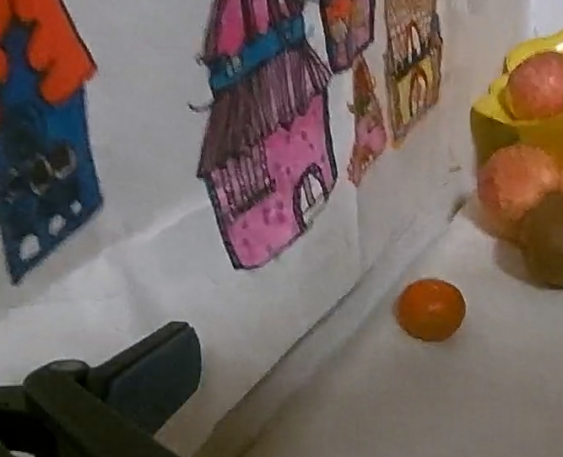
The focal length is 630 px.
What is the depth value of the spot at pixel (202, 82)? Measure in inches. 7.9 in.
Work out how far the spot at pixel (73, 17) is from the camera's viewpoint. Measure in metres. 0.153 m.
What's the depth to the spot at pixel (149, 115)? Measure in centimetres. 18.5 cm.
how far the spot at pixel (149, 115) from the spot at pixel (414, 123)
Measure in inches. 8.0 in.
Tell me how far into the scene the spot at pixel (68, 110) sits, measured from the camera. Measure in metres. 0.161 m.
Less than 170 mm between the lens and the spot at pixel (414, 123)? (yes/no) No.
